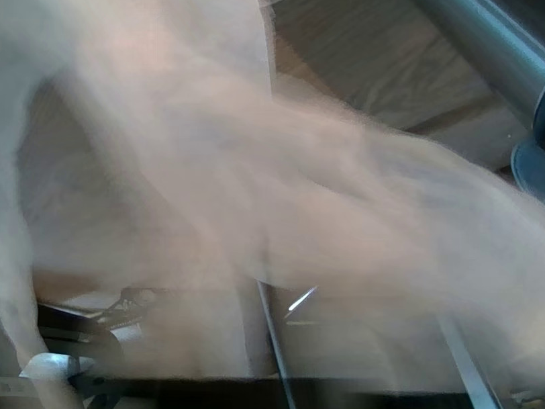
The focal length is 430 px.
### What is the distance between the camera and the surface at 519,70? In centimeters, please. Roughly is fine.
Approx. 34 cm.

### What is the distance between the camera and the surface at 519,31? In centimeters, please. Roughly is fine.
Approx. 33 cm.

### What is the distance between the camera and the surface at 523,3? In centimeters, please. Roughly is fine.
Approx. 33 cm.

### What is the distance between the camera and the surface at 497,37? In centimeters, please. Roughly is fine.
Approx. 35 cm.

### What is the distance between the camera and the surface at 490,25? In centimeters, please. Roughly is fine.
Approx. 35 cm.

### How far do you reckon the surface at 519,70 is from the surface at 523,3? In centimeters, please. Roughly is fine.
Approx. 5 cm.

